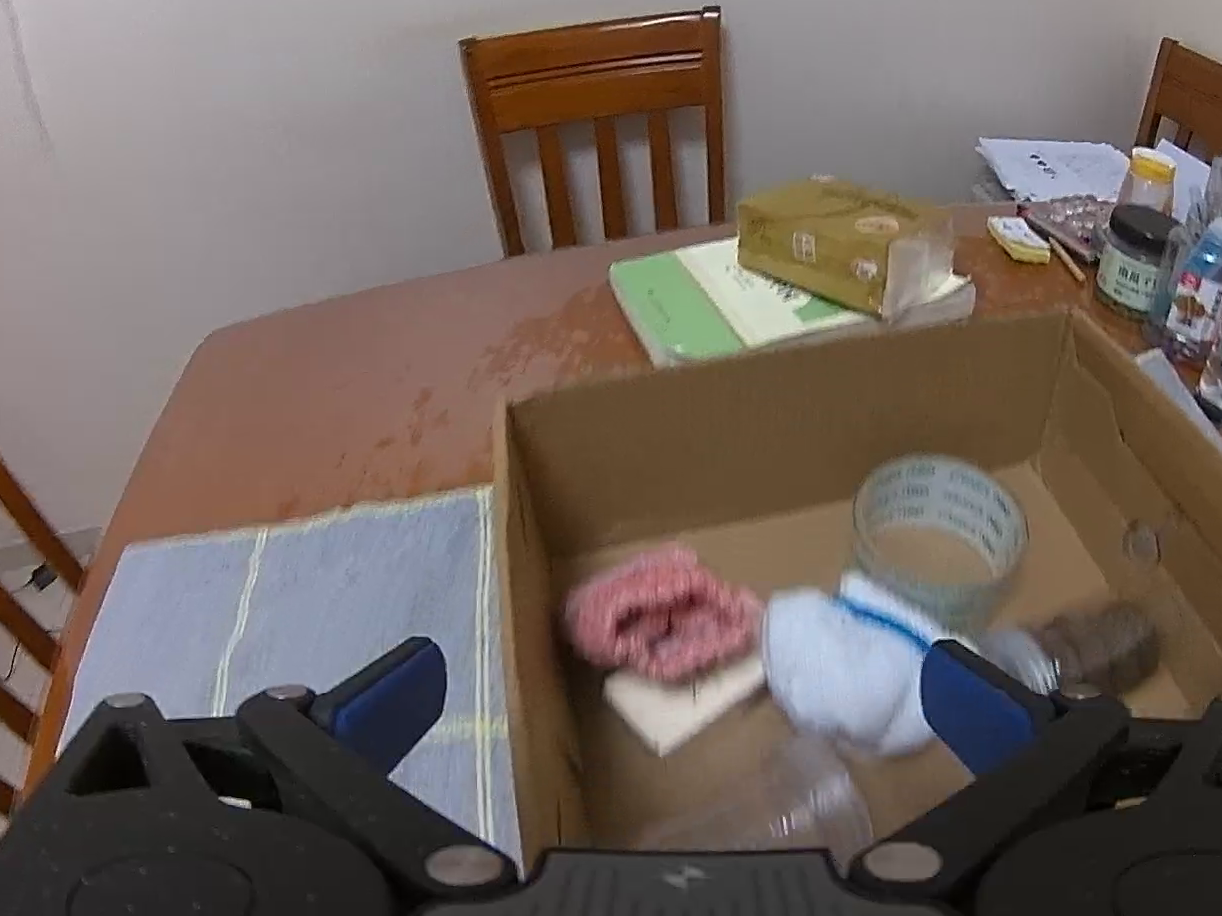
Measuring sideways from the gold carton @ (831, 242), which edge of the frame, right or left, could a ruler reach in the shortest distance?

right

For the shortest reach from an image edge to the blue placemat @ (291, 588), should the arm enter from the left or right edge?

left

